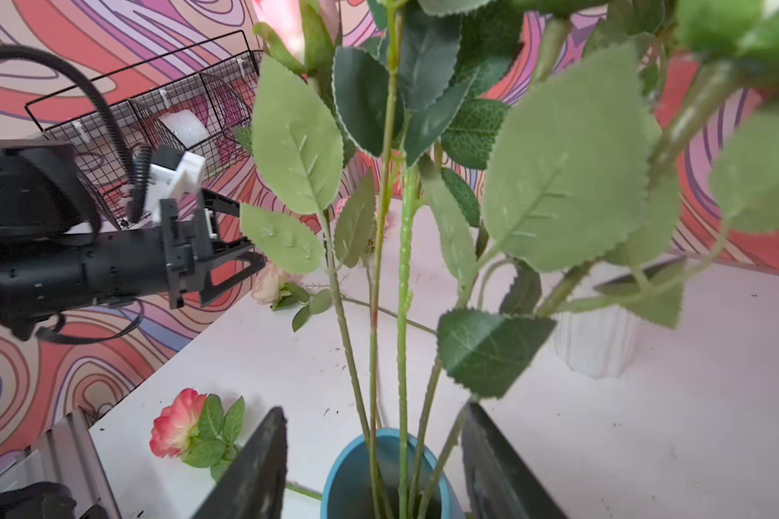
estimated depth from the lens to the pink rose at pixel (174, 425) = 449 mm.
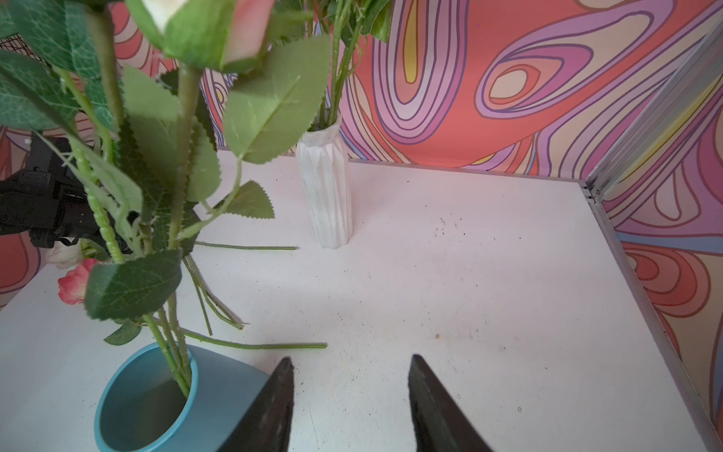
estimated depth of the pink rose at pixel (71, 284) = 426 mm.
